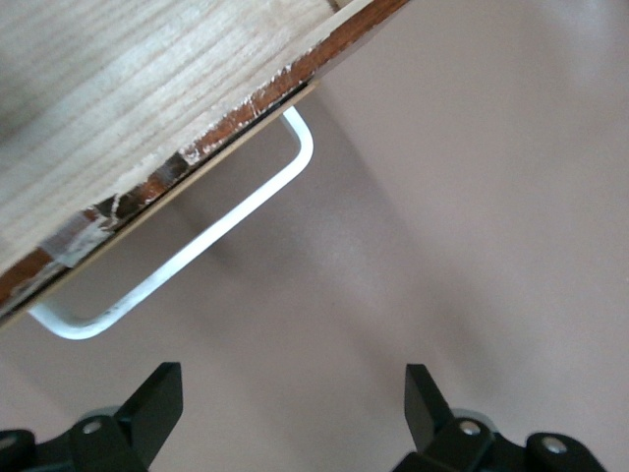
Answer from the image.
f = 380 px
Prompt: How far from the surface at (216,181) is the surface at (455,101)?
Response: 10.0 inches

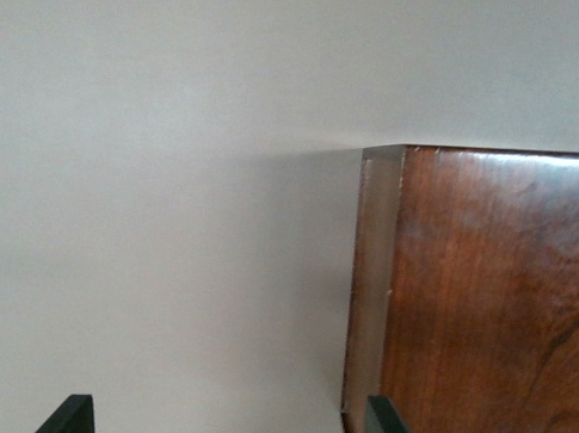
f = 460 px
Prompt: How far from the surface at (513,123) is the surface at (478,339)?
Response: 11.7 inches

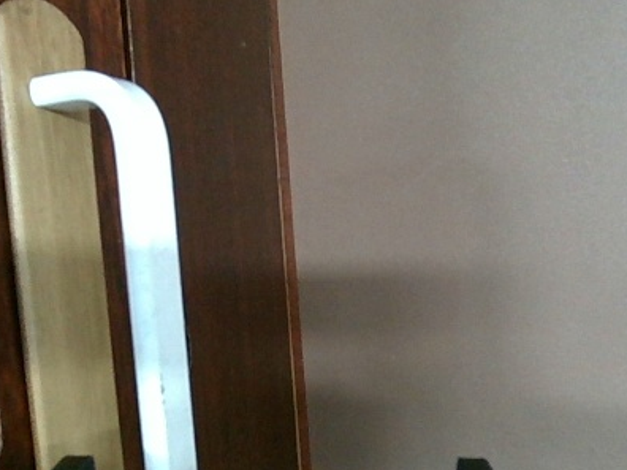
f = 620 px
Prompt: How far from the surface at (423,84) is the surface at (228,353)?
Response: 5.6 inches

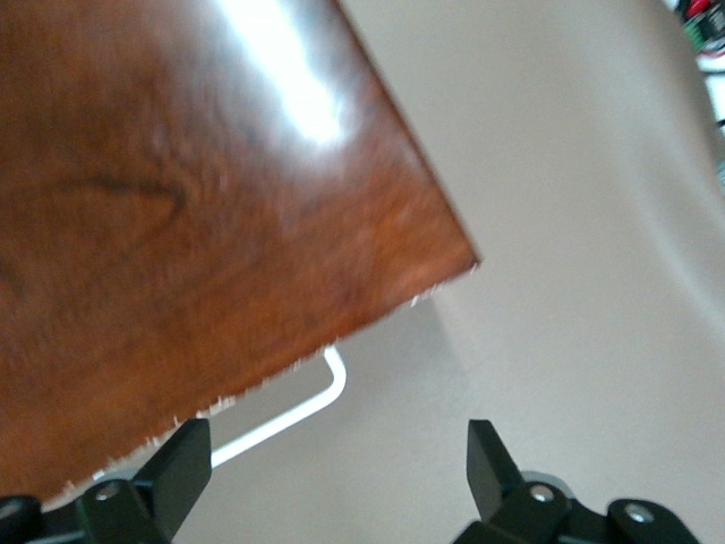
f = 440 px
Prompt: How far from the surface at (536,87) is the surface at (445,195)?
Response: 11.4 inches

